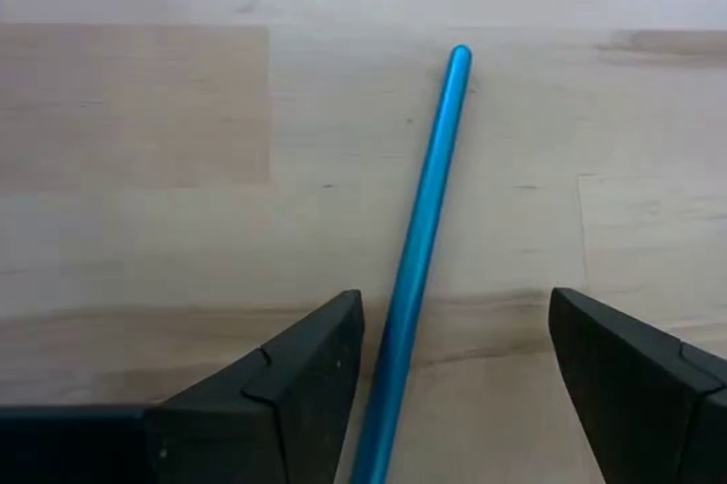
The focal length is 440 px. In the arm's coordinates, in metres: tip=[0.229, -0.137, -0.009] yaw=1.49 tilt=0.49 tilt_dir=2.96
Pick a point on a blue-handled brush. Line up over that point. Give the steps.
Blue-handled brush: at (423, 217)
Where the gripper would land: (462, 316)
Error right in the picture ≈ -0.011 m
Error up in the picture ≈ 0.026 m
Picture right, in the arm's axes = (cos(yaw), sin(yaw)) = (cos(1.49), sin(1.49)) = (0.081, 0.997)
Picture up, in the arm's axes = (-sin(yaw), cos(yaw)) = (-0.997, 0.081)
Move = error right × picture right + error up × picture up = -0.011 × (0.081, 0.997) + 0.026 × (-0.997, 0.081) = (-0.027, -0.009) m
Target = tip + move = (0.229, -0.137) + (-0.027, -0.009) = (0.202, -0.146) m
Distance to move = √((-0.027)² + (-0.009)²) = 0.028 m
Lined up before moving (within 0.02 m)? 0.028 ≥ 0.02, so no
